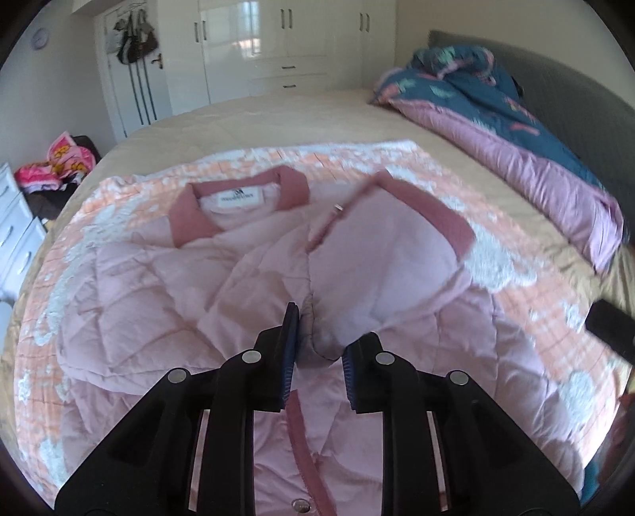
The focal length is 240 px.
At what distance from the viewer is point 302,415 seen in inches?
6.66

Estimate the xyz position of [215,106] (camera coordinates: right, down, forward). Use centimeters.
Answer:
(-57.5, -82.8, 112.2)

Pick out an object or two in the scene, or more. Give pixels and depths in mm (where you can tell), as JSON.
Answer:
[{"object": "pink quilted jacket", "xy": [166, 302], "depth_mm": 179}, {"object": "grey headboard", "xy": [575, 91]}]

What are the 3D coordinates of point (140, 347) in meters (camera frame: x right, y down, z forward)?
(-0.143, 0.076, 0.149)

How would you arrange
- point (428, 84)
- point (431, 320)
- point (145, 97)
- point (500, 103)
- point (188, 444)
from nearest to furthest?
point (188, 444) < point (431, 320) < point (500, 103) < point (428, 84) < point (145, 97)

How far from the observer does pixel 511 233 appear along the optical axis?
35.6 cm

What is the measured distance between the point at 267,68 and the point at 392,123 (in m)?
1.793

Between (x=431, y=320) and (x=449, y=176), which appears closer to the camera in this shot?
(x=431, y=320)

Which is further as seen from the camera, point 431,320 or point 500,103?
point 500,103

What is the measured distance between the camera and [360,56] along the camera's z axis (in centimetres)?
192.0

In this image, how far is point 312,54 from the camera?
181.4cm

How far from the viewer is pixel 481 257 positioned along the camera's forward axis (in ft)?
1.036

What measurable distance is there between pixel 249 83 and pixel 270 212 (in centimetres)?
226.0

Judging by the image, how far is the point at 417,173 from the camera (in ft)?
1.624

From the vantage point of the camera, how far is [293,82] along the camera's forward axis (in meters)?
1.994

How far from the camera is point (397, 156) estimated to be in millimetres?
559

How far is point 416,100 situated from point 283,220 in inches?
33.38

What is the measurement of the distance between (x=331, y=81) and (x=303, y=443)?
2.723 meters
